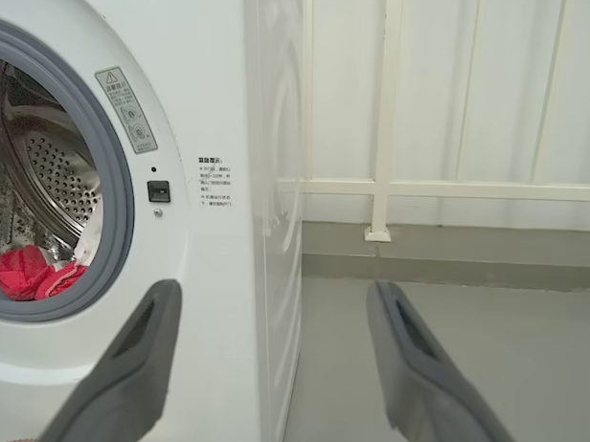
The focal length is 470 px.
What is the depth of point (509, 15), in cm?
120.9
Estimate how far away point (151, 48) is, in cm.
40.1
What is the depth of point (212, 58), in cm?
39.6
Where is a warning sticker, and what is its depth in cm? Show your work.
Location: (112, 80)
Opposite edges: (107, 70), (149, 151)
Apparent span = sqrt((149 - 107)**2 + (151 - 70)**2) = 91 px
True span ~ 8.2 cm
Distance = focal length * true span / apparent span = 470 * 8.2 / 91 = 42.4 cm
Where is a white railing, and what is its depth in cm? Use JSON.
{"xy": [380, 187], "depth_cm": 138.2}
